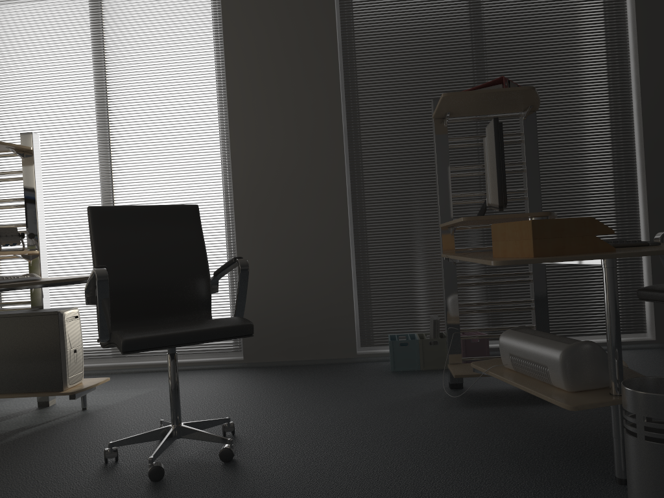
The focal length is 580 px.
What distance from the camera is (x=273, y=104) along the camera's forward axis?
4.03 metres

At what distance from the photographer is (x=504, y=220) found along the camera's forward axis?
8.34 feet

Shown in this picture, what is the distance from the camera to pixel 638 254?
5.66 feet

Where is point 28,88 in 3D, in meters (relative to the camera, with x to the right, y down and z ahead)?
(-2.30, -1.21, 4.35)

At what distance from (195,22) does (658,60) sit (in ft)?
10.5

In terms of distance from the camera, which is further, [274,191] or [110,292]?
[274,191]

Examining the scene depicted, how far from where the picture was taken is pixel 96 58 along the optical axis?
428 cm

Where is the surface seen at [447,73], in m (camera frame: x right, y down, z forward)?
(0.80, -1.22, 4.00)

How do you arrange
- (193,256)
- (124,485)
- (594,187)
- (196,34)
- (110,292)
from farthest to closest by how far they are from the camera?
(196,34), (594,187), (193,256), (110,292), (124,485)

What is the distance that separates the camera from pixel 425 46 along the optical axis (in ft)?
13.2

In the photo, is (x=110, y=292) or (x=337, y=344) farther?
(x=337, y=344)

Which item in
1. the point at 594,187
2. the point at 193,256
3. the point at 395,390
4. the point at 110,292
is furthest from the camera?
the point at 594,187

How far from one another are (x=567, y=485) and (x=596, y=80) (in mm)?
3025

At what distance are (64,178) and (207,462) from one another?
9.64 feet

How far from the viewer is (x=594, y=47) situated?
392 cm

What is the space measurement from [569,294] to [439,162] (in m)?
1.56

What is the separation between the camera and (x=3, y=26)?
426 cm

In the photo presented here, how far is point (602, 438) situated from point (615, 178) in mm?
2267

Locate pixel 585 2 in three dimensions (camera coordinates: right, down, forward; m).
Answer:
(1.73, -1.68, 3.93)

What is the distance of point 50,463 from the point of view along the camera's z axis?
233cm

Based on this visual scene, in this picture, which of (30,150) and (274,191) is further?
(274,191)

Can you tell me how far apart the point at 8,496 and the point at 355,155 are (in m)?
2.85

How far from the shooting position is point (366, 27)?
4.04m
